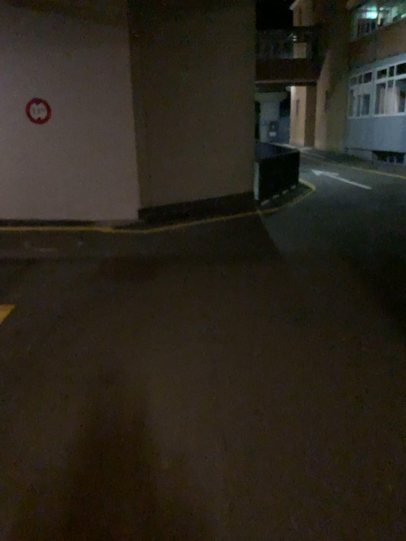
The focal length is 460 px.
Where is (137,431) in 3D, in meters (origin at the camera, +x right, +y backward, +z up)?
(-0.33, -2.34, -0.86)

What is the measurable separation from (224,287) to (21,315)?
6.15 ft

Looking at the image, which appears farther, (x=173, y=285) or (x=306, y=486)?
(x=173, y=285)

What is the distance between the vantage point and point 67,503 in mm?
1888

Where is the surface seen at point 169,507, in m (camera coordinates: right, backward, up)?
(-0.13, -1.86, -0.99)

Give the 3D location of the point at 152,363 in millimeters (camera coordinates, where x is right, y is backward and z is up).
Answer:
(-333, -3039, -661)

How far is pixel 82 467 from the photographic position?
2094 mm

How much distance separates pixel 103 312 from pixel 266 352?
1.51m

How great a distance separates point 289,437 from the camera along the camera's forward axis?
2.28m

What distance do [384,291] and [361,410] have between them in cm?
202

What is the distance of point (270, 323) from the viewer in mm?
3633

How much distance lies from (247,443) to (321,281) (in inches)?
103

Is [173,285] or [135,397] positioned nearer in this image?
[135,397]

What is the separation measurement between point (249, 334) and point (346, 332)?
73 centimetres

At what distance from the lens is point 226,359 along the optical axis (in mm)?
3084

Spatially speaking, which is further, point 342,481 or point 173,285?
point 173,285

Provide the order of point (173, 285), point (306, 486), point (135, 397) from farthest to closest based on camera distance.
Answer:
1. point (173, 285)
2. point (135, 397)
3. point (306, 486)

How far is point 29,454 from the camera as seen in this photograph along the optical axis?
219 cm

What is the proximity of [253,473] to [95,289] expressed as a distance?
2808 millimetres

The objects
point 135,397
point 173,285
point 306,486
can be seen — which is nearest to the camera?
point 306,486

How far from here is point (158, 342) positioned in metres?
3.36

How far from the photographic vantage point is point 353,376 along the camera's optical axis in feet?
9.23

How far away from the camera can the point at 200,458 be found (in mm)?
2141
